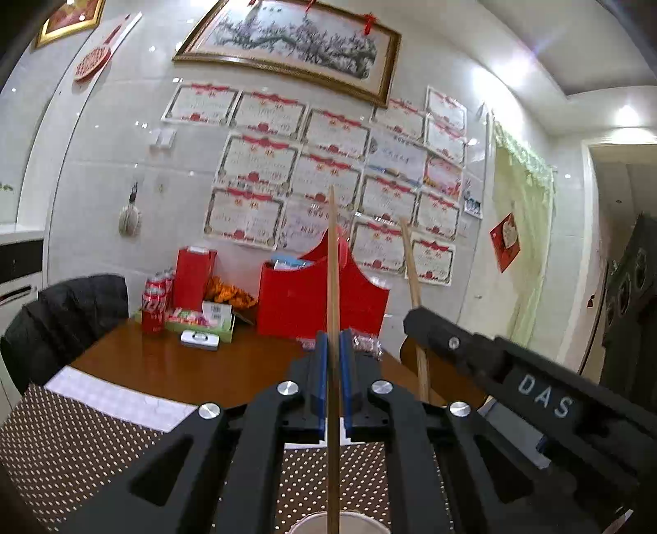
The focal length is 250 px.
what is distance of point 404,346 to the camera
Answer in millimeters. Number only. 926
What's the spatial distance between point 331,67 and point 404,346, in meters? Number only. 1.185
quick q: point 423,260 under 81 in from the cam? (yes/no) yes
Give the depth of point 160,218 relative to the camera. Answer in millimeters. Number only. 737
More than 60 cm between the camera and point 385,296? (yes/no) yes
